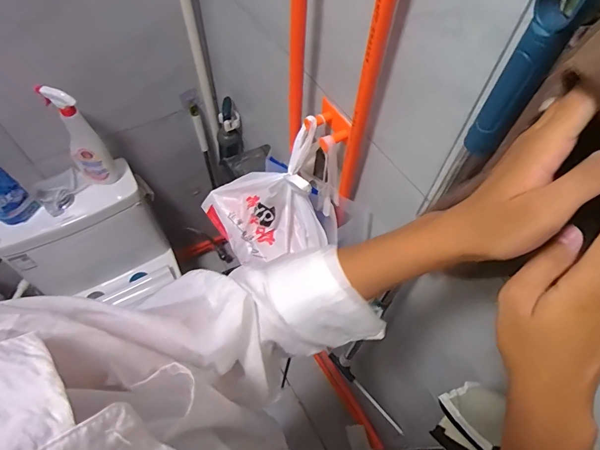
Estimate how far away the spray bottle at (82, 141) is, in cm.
94.1
